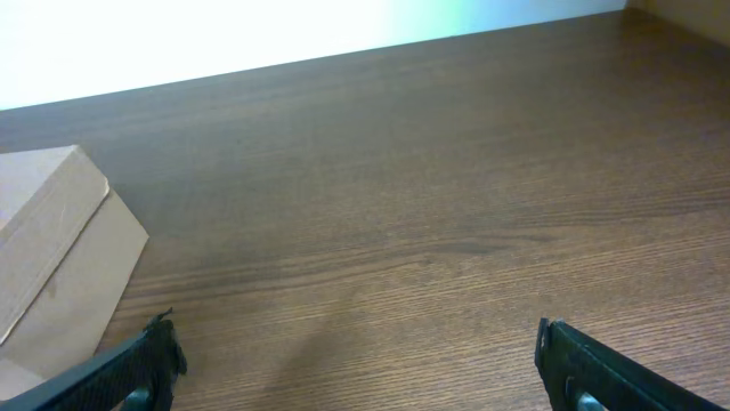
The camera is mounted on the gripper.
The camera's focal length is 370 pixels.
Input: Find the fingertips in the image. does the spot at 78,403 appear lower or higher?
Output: Lower
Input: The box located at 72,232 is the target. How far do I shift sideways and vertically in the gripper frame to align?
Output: Left 0.192 m, down 0.046 m
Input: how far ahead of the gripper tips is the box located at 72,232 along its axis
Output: 0.139 m
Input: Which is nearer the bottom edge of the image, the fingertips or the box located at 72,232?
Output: The fingertips
